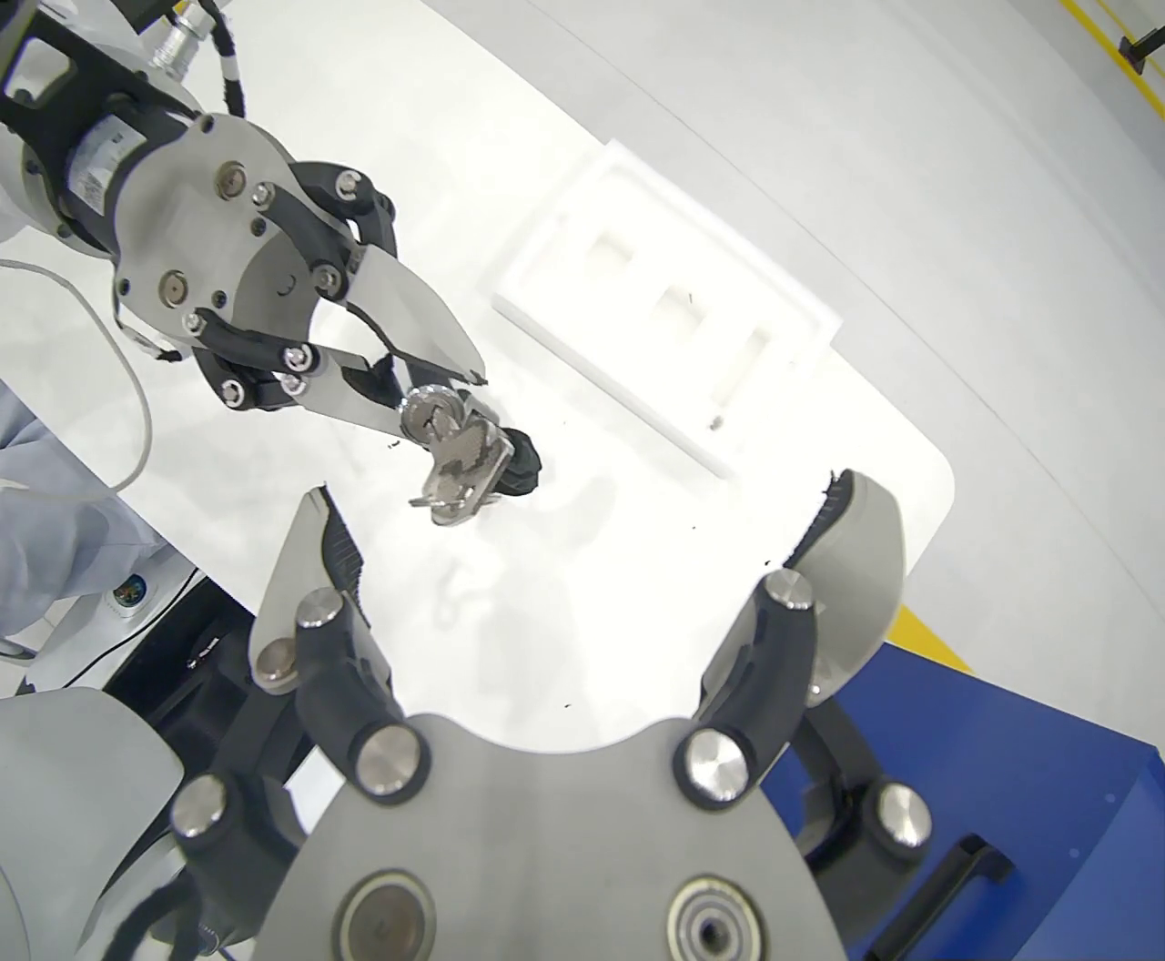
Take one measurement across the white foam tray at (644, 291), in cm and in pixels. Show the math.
Actual size: about 30.3 cm
Opposite edges: (544, 216), (787, 399)
Size in pixels = sqrt((787 - 544)^2 + (399 - 216)^2) = 304 px
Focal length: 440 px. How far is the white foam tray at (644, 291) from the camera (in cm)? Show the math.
Distance from the camera = focal length * actual size / size in pixels = 440 * 30.3 / 304 = 43.9 cm
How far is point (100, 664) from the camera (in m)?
0.604
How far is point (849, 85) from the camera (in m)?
1.192
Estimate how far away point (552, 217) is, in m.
0.417
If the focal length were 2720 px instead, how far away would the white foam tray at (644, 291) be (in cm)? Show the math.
Distance from the camera = focal length * actual size / size in pixels = 2720 * 30.3 / 304 = 271.1 cm
